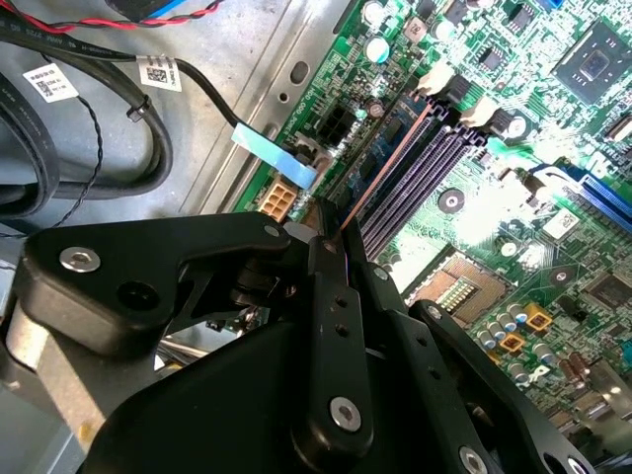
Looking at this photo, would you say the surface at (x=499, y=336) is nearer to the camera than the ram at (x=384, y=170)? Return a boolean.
False

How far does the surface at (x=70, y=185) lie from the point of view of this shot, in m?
0.171

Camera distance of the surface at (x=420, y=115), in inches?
5.3

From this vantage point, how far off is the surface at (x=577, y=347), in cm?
22.1

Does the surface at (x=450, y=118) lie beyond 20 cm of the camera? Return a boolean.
False

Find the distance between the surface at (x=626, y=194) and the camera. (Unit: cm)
17.4

